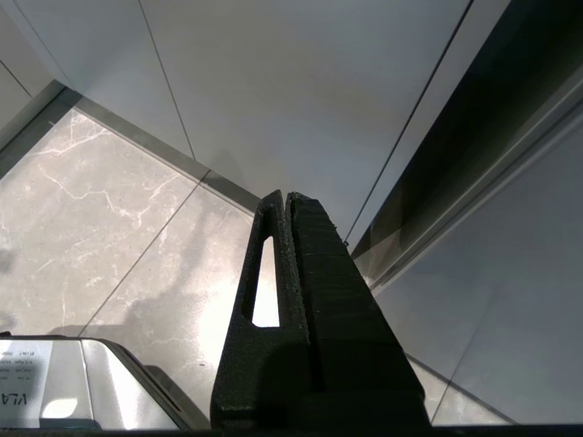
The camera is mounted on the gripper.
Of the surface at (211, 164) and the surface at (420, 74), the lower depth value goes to the surface at (420, 74).
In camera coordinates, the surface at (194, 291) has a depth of 30 in.
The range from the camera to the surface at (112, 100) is 28 in.
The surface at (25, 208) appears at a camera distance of 31 in.
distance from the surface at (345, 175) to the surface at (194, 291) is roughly 16 in
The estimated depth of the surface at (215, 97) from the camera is 20 in.
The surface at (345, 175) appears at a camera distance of 20 in.
